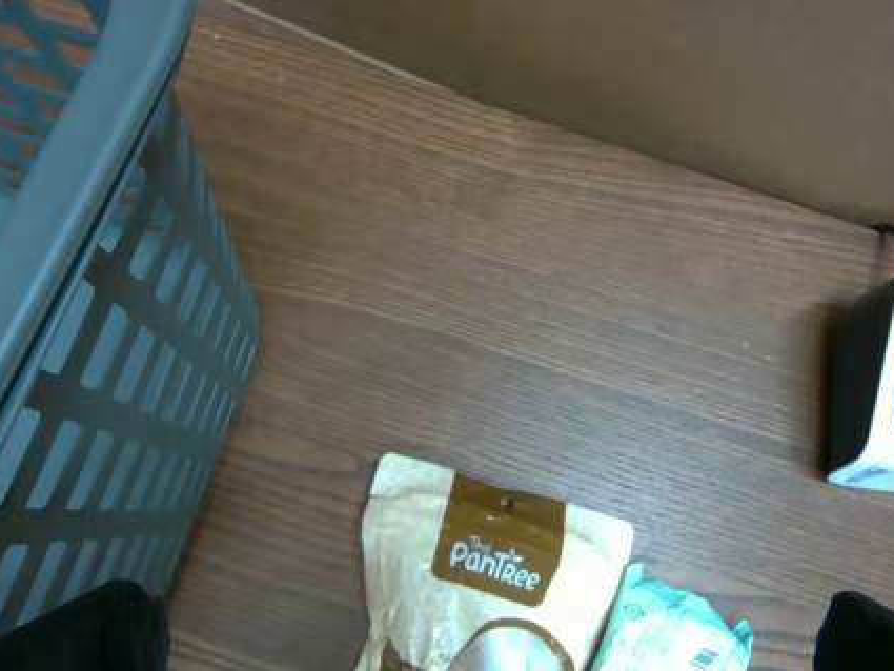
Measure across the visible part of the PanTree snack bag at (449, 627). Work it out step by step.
True size ~ 12.2 cm
Endpoints: (369, 608), (586, 662)
Size in the image = sqrt((586 - 369)**2 + (662 - 608)**2) = 224 px
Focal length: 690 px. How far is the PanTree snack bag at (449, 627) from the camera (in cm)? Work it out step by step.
Distance from the camera = focal length * true size / size in the image = 690 * 12.2 / 224 = 37.6 cm
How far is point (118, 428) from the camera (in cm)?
24.1
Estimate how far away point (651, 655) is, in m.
0.372
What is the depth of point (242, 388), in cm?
38.9
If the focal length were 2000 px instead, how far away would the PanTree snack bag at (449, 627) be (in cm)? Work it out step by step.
Distance from the camera = focal length * true size / size in the image = 2000 * 12.2 / 224 = 108.9 cm
